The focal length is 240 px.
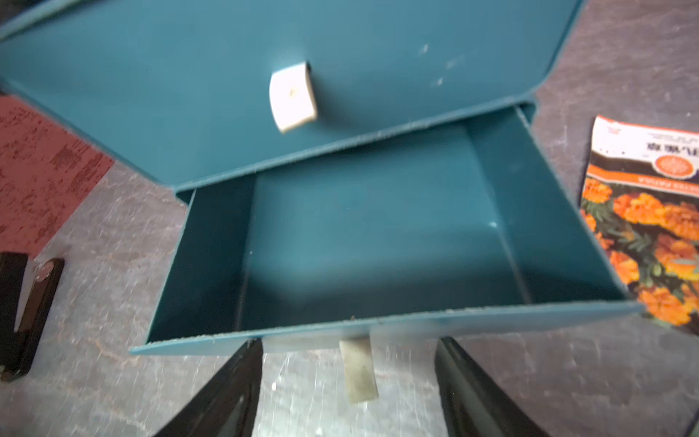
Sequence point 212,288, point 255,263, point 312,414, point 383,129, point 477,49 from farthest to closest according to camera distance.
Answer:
1. point 312,414
2. point 255,263
3. point 212,288
4. point 383,129
5. point 477,49

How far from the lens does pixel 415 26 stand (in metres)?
0.078

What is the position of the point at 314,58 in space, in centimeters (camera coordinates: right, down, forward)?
(-1.1, -5.0, 8.4)

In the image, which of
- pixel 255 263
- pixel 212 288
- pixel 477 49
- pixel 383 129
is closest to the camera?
pixel 477 49

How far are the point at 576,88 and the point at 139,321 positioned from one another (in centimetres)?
56.0

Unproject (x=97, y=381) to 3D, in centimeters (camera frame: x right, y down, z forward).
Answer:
(-27.4, 17.2, 27.1)

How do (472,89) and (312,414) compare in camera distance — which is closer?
(472,89)

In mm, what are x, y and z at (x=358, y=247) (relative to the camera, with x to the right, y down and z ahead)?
(9, 21, 167)

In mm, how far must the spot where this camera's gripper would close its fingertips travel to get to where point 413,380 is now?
132

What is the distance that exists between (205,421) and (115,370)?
32.2cm

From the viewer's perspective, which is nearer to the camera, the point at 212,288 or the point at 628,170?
the point at 212,288

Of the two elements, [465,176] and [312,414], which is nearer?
[465,176]

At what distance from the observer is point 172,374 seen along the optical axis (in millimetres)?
250

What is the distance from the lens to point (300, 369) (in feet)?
0.719

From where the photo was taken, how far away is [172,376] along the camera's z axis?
0.249 meters

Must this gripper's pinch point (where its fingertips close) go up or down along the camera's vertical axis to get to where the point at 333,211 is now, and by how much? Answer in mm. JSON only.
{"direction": "up", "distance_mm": 53}

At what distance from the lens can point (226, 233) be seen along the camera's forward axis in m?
0.168

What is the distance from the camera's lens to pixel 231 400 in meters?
0.073

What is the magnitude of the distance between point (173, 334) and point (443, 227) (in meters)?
0.167

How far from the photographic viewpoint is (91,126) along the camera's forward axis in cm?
10.0

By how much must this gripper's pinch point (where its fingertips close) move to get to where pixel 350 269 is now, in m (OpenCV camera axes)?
(0.003, -0.016, 0.069)

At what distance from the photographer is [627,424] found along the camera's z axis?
0.506ft

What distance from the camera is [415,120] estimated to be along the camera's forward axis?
0.354ft

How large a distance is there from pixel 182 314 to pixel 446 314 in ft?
0.452

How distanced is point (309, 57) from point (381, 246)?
11.2 centimetres

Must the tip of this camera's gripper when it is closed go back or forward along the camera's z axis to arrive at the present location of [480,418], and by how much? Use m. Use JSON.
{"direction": "back", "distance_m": 0.029}
